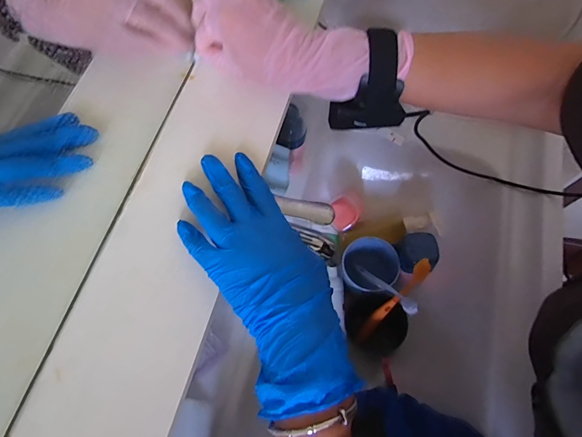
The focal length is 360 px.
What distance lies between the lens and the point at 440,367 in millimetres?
514

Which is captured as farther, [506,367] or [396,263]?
[396,263]

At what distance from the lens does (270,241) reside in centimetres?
24.7

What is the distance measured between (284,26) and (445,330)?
461mm

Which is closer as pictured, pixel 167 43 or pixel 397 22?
pixel 167 43

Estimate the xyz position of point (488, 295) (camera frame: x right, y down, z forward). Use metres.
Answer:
(0.274, 0.107, 0.502)

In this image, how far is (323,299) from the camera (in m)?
0.234

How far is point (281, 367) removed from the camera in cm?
20.7

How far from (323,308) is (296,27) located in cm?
22.3

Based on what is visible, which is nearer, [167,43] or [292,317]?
[292,317]

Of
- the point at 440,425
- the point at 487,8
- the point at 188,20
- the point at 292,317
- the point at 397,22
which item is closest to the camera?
the point at 292,317

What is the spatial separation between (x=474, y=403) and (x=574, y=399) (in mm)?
209

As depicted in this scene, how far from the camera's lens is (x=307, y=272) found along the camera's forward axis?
0.804 feet

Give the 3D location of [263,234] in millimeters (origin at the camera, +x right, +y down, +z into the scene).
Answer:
(-19, 11, 250)

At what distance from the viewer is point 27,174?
291 mm

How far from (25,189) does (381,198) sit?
0.507 m

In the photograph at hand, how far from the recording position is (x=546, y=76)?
0.271 metres

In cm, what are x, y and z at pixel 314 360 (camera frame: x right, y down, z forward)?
(1.3, 8.0, 20.3)

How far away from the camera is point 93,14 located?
0.299m

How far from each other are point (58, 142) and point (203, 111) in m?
0.124

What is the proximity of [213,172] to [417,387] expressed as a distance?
432mm

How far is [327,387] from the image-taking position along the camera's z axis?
197 mm

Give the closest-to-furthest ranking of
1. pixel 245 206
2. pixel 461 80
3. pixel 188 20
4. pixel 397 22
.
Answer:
pixel 245 206
pixel 461 80
pixel 188 20
pixel 397 22
